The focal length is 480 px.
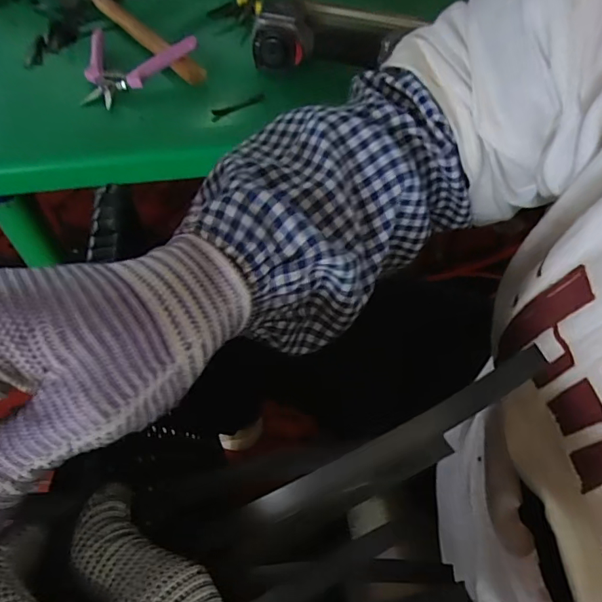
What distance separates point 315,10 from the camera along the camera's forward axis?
23.68 inches

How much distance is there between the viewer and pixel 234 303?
19.7 centimetres

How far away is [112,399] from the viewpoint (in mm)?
156

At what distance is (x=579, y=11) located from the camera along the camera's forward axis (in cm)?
20.3

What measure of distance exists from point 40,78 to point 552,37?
572mm

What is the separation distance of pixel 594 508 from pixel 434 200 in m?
0.178

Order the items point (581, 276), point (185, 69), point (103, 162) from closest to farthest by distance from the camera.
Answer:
point (581, 276), point (103, 162), point (185, 69)

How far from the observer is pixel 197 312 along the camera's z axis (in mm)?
183

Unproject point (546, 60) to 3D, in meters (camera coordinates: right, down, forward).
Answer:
(0.112, -0.110, 0.217)

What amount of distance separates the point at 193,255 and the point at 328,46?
465mm

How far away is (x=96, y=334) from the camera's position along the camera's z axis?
0.157m

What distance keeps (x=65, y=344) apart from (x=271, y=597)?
117 mm

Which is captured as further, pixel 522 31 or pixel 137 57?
pixel 137 57

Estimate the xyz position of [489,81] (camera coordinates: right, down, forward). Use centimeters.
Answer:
(9.4, -10.9, 23.8)

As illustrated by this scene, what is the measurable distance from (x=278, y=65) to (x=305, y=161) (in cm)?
38.8

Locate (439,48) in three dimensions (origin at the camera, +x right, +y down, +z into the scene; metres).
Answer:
(0.077, -0.141, 0.265)

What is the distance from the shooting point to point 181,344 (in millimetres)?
175

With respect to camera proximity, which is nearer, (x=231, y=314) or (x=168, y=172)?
(x=231, y=314)

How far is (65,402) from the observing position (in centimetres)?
15.3

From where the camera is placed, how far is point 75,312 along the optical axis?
15.7 cm

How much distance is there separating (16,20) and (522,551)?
2.708 feet

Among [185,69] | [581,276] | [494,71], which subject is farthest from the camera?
[185,69]

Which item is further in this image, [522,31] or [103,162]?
[103,162]
